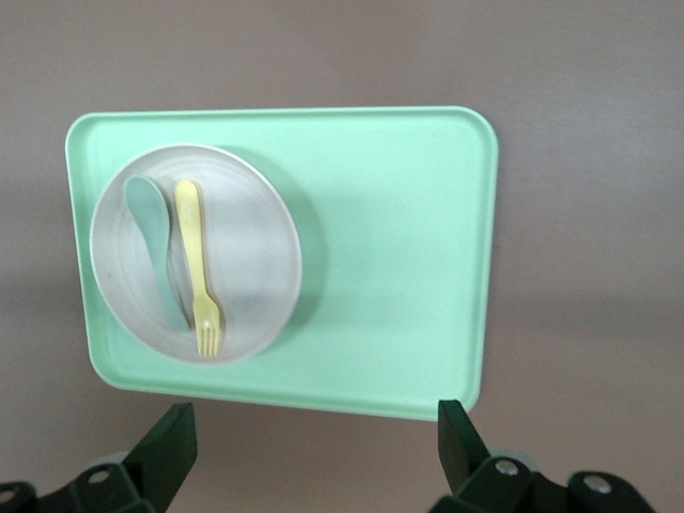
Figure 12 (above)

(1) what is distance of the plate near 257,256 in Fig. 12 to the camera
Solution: 370 millimetres
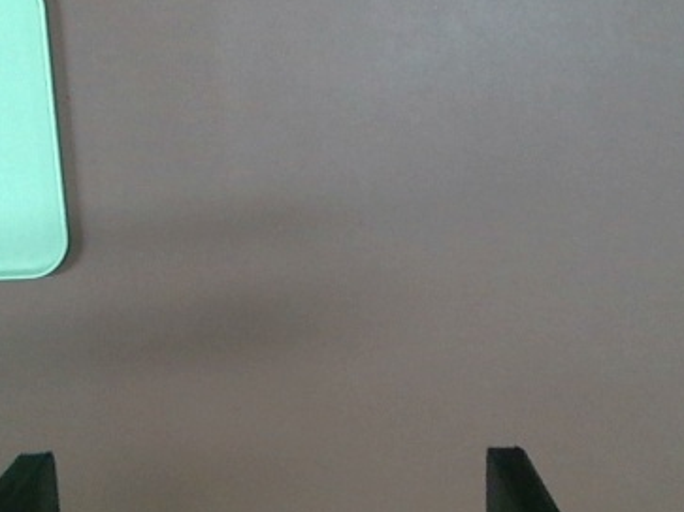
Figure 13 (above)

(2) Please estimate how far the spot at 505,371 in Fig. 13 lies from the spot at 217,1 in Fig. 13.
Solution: 405 millimetres
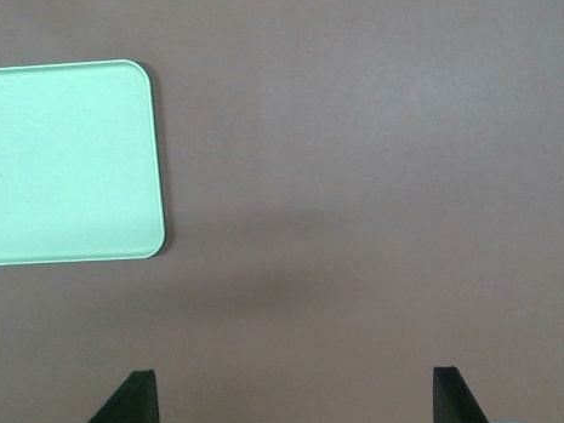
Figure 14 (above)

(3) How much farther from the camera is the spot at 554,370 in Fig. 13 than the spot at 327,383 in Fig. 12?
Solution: 271 millimetres
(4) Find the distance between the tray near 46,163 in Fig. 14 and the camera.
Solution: 666 millimetres
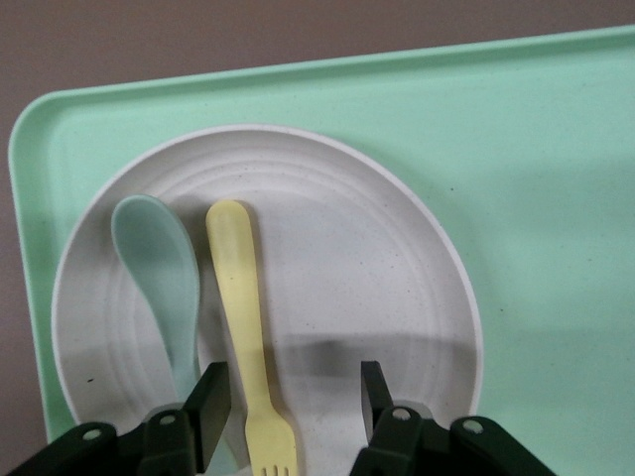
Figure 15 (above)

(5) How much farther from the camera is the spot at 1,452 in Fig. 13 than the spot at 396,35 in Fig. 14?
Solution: 92 millimetres
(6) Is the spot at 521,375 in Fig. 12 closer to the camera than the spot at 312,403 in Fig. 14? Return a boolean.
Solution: True
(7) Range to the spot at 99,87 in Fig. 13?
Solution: 606 millimetres
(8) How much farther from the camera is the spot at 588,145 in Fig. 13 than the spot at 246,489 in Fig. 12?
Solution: 190 millimetres
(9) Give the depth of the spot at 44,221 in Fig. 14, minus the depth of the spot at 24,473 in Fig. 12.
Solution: 206 millimetres
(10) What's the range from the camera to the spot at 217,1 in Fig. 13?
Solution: 591 millimetres
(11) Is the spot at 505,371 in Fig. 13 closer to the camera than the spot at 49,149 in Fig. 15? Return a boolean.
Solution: False
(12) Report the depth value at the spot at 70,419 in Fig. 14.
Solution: 718 millimetres
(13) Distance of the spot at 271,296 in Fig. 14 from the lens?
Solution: 653 millimetres
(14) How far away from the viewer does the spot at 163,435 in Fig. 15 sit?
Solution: 106 millimetres
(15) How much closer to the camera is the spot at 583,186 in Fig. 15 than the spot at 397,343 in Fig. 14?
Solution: 474 millimetres
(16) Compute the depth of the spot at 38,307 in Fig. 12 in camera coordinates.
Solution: 426 millimetres
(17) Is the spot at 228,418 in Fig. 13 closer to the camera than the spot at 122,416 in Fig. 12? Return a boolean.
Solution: False
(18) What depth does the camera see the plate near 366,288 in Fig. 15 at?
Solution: 181 millimetres
